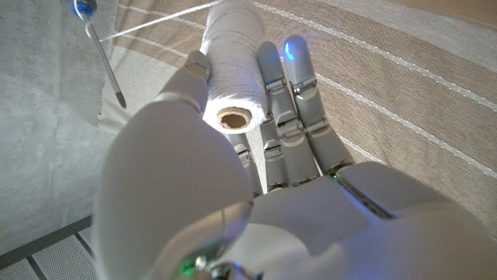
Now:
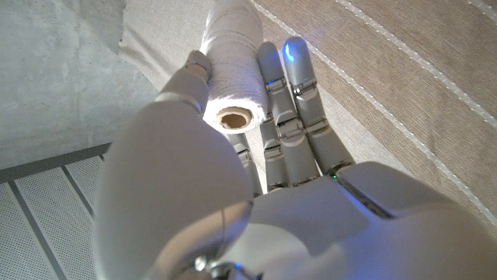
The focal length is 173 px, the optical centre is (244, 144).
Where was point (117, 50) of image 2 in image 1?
[96, 122]
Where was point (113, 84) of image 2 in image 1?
[92, 155]
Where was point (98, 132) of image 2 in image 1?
[74, 208]
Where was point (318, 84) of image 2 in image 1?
hidden
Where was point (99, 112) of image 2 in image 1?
[75, 186]
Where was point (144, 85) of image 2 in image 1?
hidden
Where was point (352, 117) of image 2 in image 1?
hidden
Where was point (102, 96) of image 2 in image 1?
[80, 169]
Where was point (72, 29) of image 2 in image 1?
[51, 112]
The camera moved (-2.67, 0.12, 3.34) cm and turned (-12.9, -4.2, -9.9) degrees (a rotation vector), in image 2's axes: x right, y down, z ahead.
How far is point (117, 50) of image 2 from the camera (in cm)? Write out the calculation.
Match in image 1: (96, 122)
Lens distortion: small, but non-square pixels can throw off triangulation
Depth by eye ≈ 97.2 cm
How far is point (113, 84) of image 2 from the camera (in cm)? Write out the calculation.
Match in image 1: (92, 155)
Lens distortion: small
Without the rotation = (92, 155) rotated by (12.9, 4.2, 9.9) degrees = (113, 92)
Parallax in y = 92 - 84 = 8 px, too small to triangulate
Depth by eye ≈ 108.0 cm
